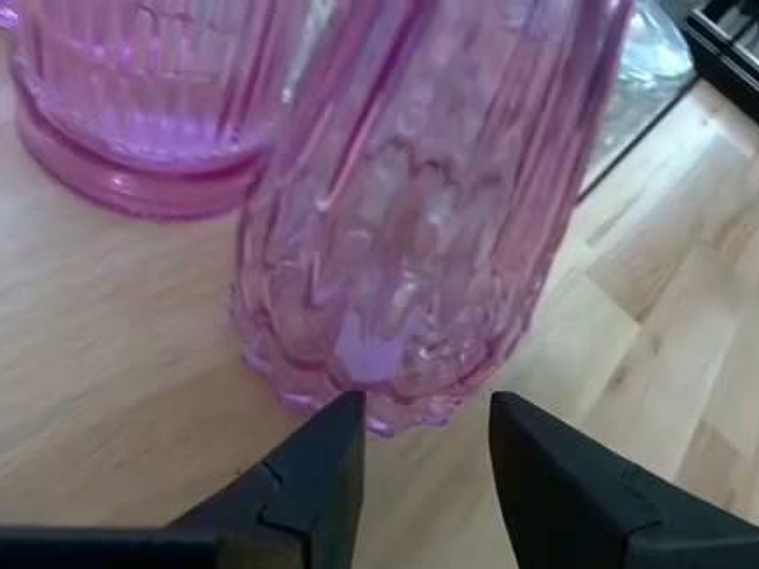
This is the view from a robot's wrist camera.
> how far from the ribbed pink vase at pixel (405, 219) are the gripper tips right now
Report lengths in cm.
Something like 3.9 cm.
